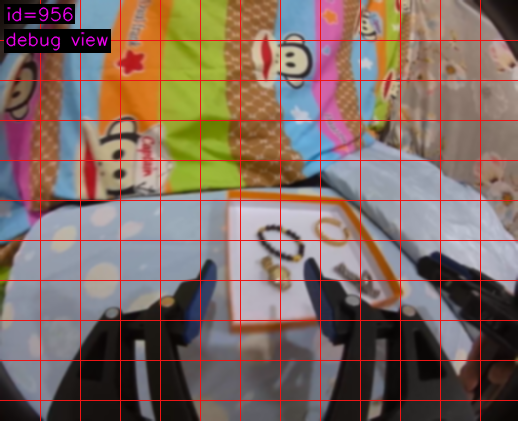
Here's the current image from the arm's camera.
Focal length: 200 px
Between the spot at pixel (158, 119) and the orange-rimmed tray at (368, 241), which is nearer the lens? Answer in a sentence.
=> When the orange-rimmed tray at (368, 241) and the spot at pixel (158, 119) are compared by distance to the camera, the closer is the orange-rimmed tray at (368, 241).
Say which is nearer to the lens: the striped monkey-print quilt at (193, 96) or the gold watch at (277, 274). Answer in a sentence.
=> Depth-wise, of the striped monkey-print quilt at (193, 96) and the gold watch at (277, 274), the nearer is the gold watch.
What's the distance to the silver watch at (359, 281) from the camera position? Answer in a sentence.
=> The silver watch at (359, 281) is at a depth of 21.9 cm.
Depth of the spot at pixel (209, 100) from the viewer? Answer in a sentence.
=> The camera is separated from the spot at pixel (209, 100) by 36.0 cm.
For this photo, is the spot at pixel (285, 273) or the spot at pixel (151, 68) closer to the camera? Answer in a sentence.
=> For the spot at pixel (285, 273) versus the spot at pixel (151, 68), closer to the camera is the spot at pixel (285, 273).
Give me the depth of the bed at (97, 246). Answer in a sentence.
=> Along the camera's viewing axis, the bed at (97, 246) is 19.7 cm out.
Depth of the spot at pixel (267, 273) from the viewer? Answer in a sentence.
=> The range from the camera to the spot at pixel (267, 273) is 22.5 cm.
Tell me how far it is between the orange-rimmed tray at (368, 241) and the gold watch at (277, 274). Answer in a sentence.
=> The straight-line distance between the orange-rimmed tray at (368, 241) and the gold watch at (277, 274) is 15.4 cm.
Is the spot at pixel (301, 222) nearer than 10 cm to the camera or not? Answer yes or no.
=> no
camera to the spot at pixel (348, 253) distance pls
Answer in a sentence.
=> The spot at pixel (348, 253) has a depth from the camera of 27.1 cm.
